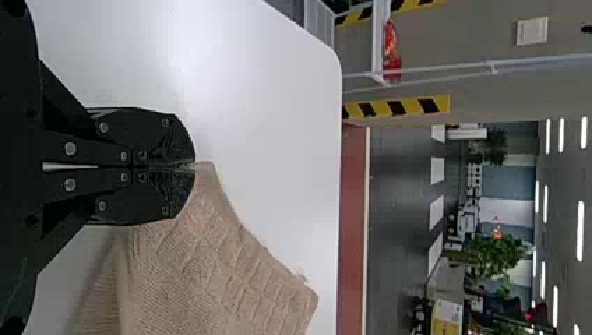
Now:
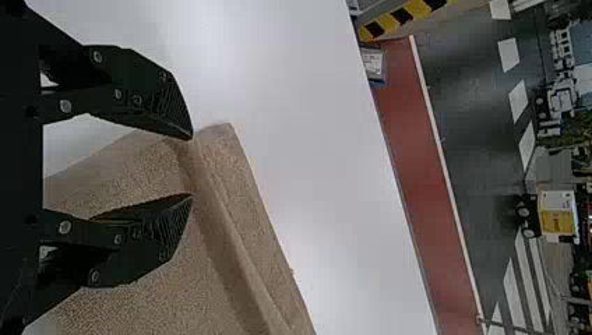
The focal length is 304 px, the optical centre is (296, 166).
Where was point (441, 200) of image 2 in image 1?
[355, 286]
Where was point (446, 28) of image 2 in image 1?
[396, 132]
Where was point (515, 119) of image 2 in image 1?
[431, 227]
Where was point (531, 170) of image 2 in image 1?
[433, 277]
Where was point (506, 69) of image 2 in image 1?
[432, 182]
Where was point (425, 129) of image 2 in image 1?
[358, 214]
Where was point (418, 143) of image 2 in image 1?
[349, 225]
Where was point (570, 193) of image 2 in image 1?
[459, 307]
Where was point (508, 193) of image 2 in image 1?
[412, 293]
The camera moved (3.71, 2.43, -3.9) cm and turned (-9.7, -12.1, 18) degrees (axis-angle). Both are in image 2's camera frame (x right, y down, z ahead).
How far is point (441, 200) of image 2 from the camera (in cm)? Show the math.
Same point in image 1: (355, 286)
Lens distortion: small
With the camera's turn undone = (355, 286) rotated by (9.7, 12.1, -18) degrees = (448, 203)
Disparity in x = 448 − 441 = 7 px, too small to triangulate
Depth ≈ 274.7 cm
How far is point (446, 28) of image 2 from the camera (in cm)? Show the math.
Same point in image 1: (396, 132)
Lens distortion: small
With the camera's turn undone = (396, 132) rotated by (9.7, 12.1, -18) degrees = (452, 28)
Disparity in x = 452 − 446 = 6 px, too small to triangulate
Depth ≈ 340.4 cm
